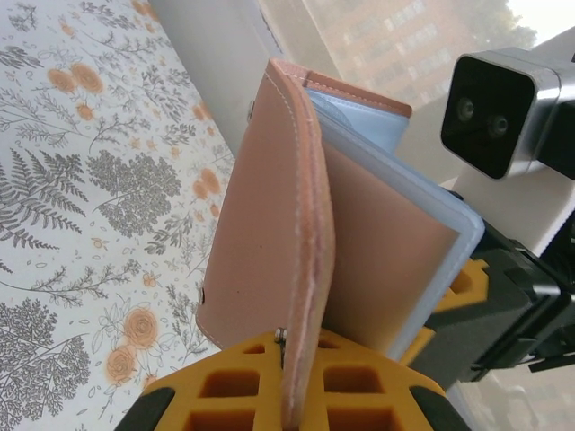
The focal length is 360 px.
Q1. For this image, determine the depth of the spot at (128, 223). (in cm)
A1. 38.9 cm.

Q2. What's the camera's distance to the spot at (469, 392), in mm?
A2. 861 mm.

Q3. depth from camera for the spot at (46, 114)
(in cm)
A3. 35.4 cm.

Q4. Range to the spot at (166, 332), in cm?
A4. 37.4 cm.

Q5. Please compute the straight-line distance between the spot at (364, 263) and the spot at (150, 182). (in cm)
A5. 41.5 cm.

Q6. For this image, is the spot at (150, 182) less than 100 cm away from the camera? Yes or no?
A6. Yes.

